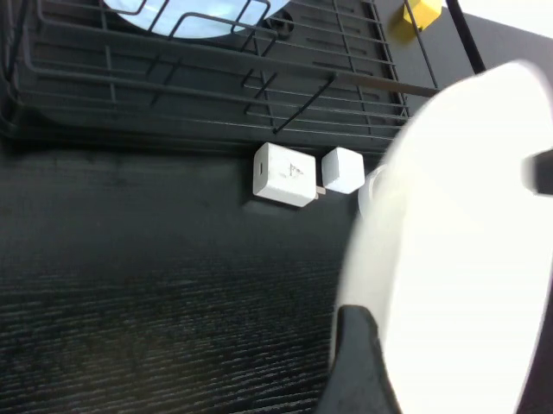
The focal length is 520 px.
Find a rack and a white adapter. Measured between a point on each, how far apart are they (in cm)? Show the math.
Rack: at (204, 86), depth ≈ 52.0 cm
White adapter: at (285, 172), depth ≈ 49.0 cm
Gap in the image plane ≈ 11.9 cm
Depth gap = 52.0 − 49.0 = 3.0 cm
Straight-line distance = √(gap in the image plane² + depth gap²) = √(11.9² + 3.0²) = 12.3 cm
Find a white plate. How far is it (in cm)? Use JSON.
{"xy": [194, 28], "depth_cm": 50.8}
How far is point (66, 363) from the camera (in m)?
0.364
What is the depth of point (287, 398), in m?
0.433
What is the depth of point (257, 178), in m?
0.495
